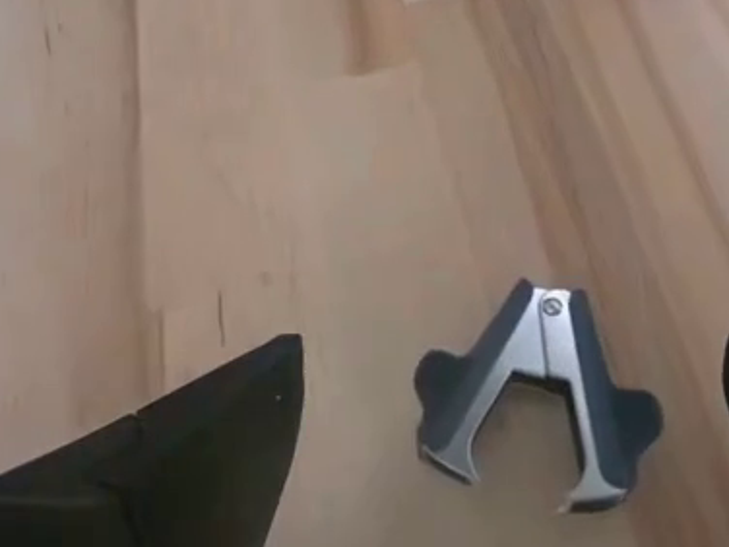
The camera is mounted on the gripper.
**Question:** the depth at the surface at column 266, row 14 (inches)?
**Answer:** 8.9

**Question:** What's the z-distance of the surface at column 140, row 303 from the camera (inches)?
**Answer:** 7.4

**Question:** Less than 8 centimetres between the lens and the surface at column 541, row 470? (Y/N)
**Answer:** N

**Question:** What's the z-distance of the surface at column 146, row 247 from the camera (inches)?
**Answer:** 7.7

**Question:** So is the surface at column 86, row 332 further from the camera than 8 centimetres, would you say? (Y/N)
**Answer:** Y

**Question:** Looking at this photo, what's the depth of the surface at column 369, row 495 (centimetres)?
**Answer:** 15.6

